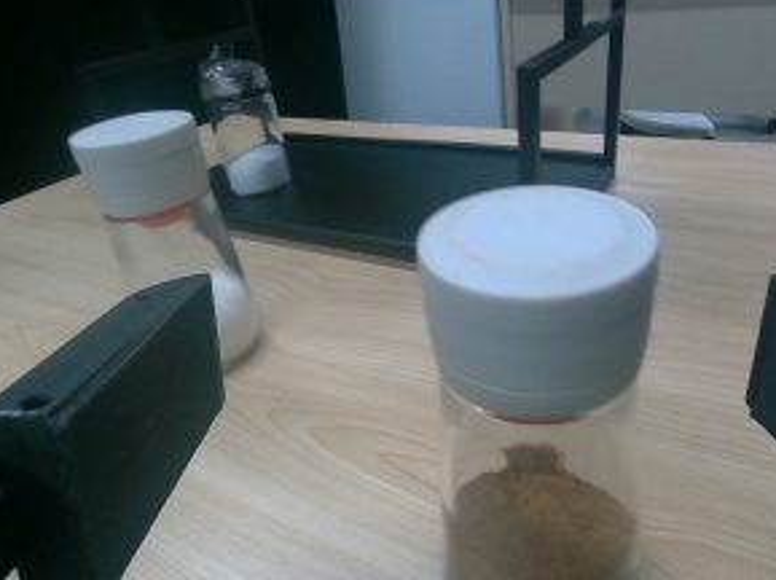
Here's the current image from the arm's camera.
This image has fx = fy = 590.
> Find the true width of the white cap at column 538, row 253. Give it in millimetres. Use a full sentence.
Edge to edge, the white cap at column 538, row 253 spans 57 millimetres.
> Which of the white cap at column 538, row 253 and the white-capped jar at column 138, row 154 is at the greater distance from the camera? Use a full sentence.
Seen from the camera, of the white cap at column 538, row 253 and the white-capped jar at column 138, row 154 the further one is the white-capped jar.
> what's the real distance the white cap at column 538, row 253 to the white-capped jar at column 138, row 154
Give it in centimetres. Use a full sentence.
A straight line from the white cap at column 538, row 253 to the white-capped jar at column 138, row 154 would be 22.9 centimetres long.
